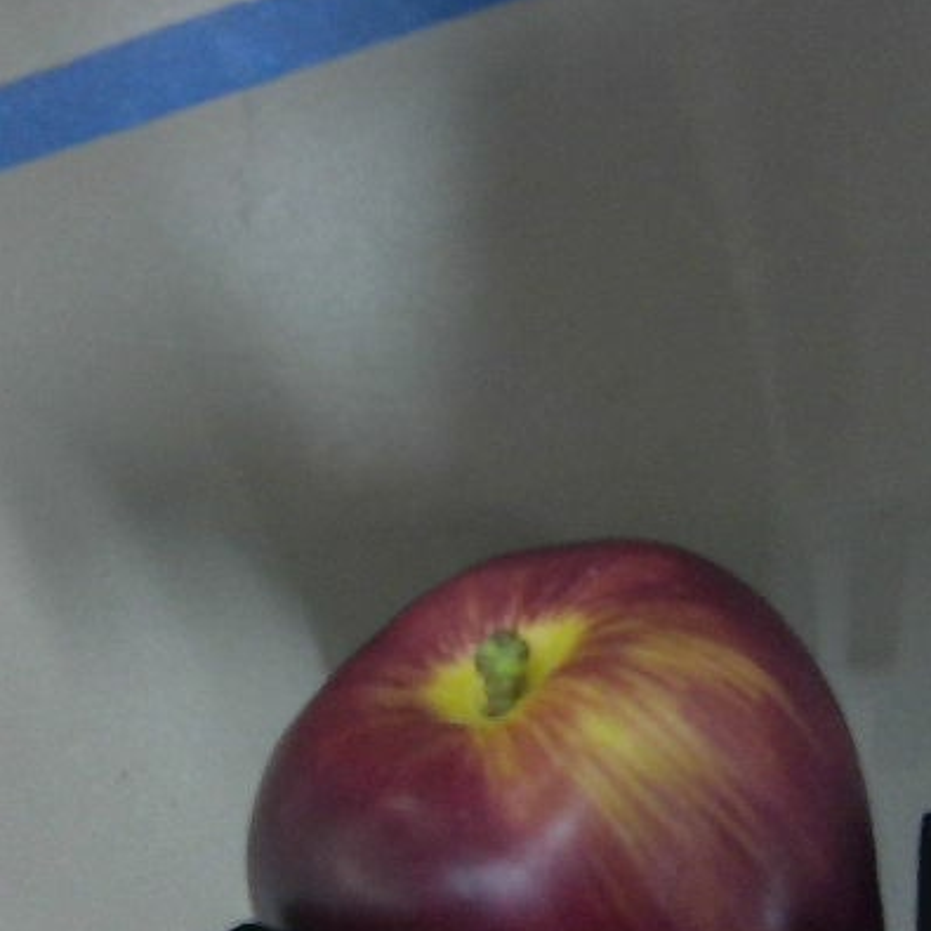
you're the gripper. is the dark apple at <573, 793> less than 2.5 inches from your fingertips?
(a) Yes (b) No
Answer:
(a) Yes
